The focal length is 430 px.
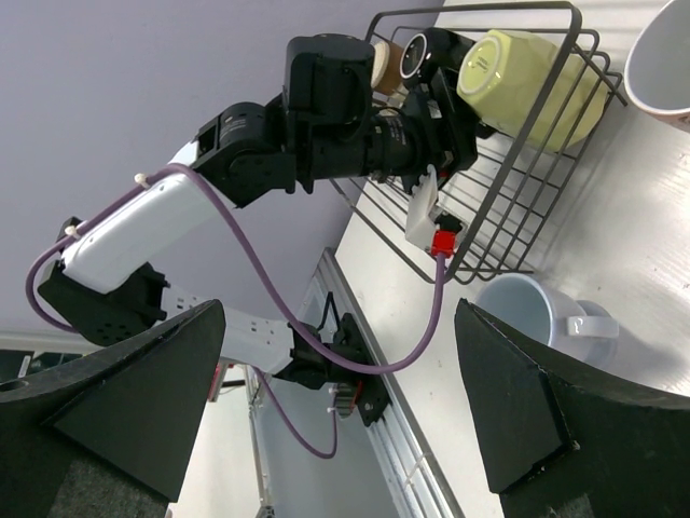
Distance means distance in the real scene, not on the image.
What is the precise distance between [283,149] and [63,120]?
1.612ft

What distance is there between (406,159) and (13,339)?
2.800 ft

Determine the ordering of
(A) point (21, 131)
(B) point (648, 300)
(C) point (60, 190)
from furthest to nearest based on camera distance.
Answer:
(C) point (60, 190)
(A) point (21, 131)
(B) point (648, 300)

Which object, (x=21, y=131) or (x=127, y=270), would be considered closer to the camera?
(x=127, y=270)

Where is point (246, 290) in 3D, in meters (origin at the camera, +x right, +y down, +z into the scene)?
(-0.231, 0.073, 0.913)

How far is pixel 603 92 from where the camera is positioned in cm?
35.6

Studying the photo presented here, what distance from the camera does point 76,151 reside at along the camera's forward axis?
67.2 cm

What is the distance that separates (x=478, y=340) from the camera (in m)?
0.121

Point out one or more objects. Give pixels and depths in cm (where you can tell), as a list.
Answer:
- blue mug (528, 308): 36.3 cm
- rack (508, 205)
- yellow mug (518, 70): 33.0 cm

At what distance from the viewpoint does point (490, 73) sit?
33.7 centimetres

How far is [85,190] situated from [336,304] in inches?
18.85

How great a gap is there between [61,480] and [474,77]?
0.373 meters

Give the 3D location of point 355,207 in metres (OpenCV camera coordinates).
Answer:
(0.003, -0.092, 0.797)

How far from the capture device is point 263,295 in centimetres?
93.1

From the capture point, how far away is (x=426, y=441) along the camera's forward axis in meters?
0.531

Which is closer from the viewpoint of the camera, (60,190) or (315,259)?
(60,190)

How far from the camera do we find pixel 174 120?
0.690 m

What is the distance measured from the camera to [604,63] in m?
0.393
